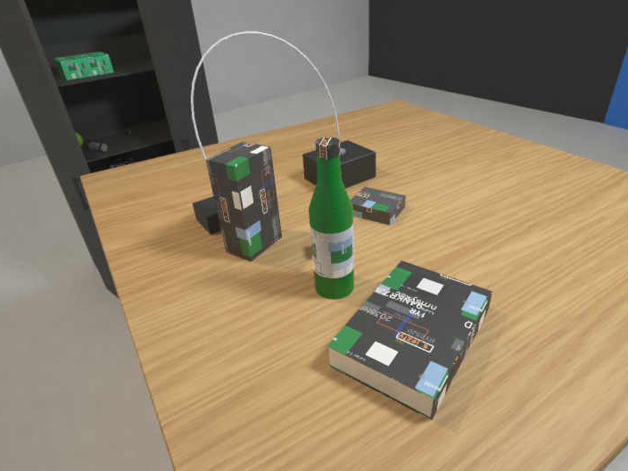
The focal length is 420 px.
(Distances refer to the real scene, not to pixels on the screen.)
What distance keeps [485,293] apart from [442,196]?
0.34 metres

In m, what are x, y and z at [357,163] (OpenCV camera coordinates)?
(0.093, -0.155, 0.896)

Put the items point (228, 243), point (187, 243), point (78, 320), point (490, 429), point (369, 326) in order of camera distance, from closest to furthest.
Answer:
point (490, 429), point (369, 326), point (228, 243), point (187, 243), point (78, 320)

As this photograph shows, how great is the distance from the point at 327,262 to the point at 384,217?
0.766 ft

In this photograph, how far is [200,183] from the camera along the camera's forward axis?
38.46 inches

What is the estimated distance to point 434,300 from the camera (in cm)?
54.5

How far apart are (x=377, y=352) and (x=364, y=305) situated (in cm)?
8.0

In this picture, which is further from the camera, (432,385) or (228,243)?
(228,243)

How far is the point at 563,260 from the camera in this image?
25.61 inches

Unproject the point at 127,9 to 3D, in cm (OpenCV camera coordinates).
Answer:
(-74.6, -90.3, 169.0)

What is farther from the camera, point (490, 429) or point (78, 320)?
point (78, 320)

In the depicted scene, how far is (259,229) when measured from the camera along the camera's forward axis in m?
0.70

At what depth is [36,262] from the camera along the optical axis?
2.06m

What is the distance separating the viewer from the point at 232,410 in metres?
0.47

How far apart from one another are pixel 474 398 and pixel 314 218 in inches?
11.23

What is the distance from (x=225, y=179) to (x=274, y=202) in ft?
0.35

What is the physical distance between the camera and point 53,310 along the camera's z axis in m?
1.75

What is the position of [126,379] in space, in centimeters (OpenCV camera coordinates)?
(-63.1, 48.4, 143.2)

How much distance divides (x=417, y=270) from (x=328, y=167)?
0.680ft

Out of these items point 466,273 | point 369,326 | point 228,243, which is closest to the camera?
point 369,326

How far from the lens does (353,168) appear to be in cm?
89.5

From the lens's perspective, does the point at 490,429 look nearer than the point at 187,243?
Yes

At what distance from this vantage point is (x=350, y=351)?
1.586 ft
